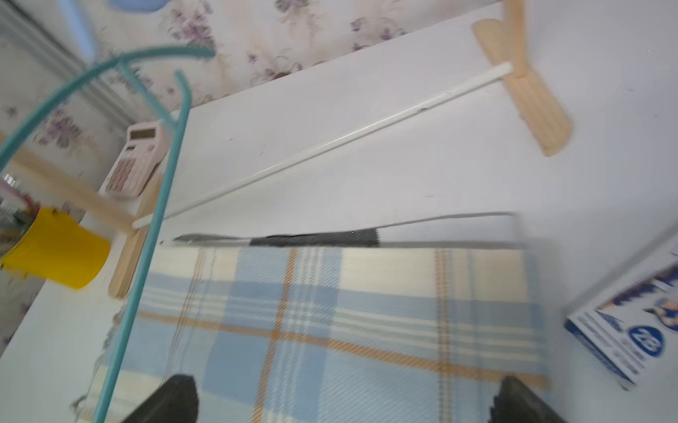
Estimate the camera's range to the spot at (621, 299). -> 23.6 cm
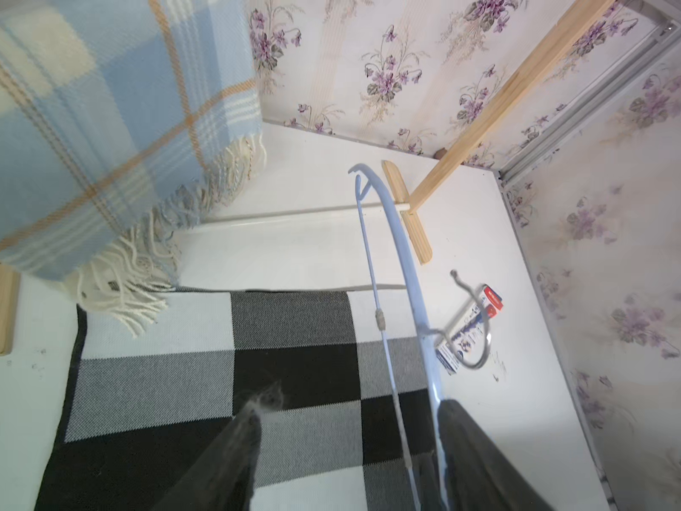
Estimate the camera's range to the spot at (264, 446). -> 35.2 cm
